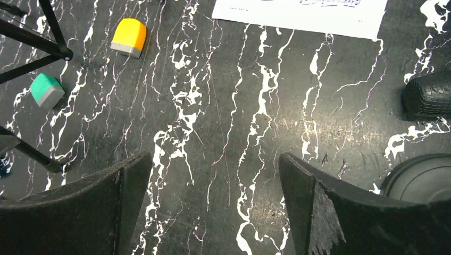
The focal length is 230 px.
How far forward until the jaws are level with the small yellow block at pixel (128, 38)?
A) 24 cm
B) 14 cm
=> A)
Are my fingertips within 80 cm of the teal block at pixel (47, 91)?
A) Yes
B) No
=> A)
Which way is the small yellow block at pixel (128, 38), left or right of the gripper jaws?
A) right
B) left
=> B)
